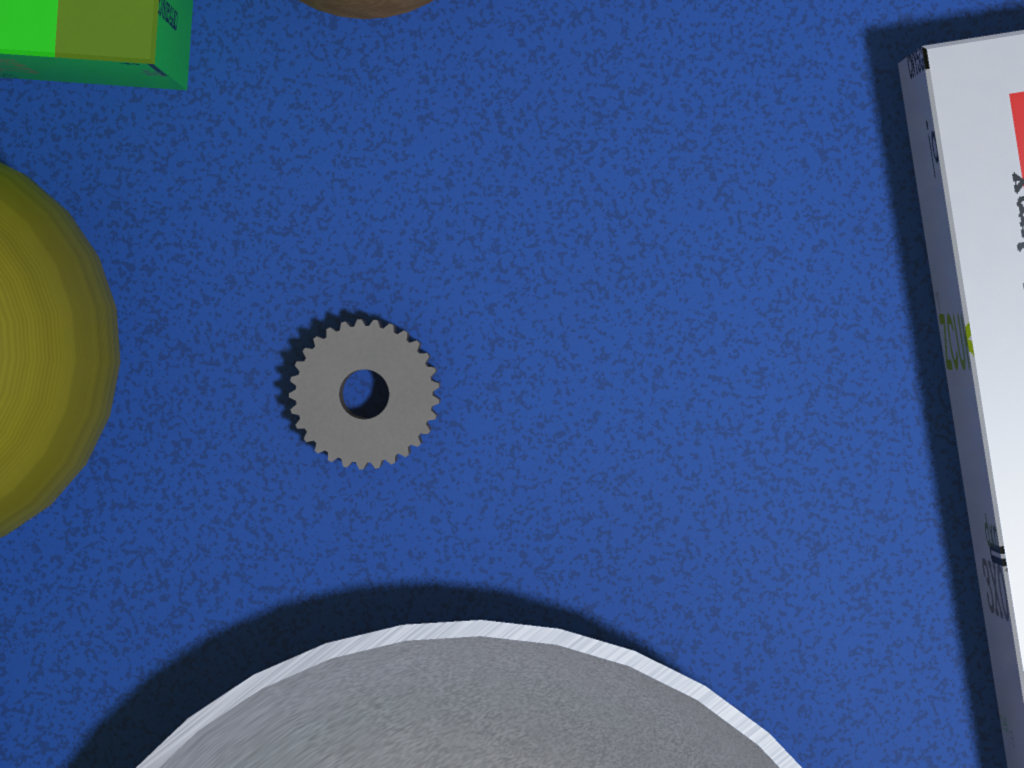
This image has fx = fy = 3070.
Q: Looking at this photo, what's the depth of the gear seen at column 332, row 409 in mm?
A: From where the picture was taken, the gear seen at column 332, row 409 is about 601 mm away.
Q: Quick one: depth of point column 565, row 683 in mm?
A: From the viewpoint of this photo, point column 565, row 683 is 590 mm away.
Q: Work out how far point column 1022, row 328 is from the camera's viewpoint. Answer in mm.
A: The image puts point column 1022, row 328 at a depth of 579 mm.
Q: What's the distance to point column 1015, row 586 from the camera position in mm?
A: In this image, the depth of point column 1015, row 586 is roughly 579 mm.
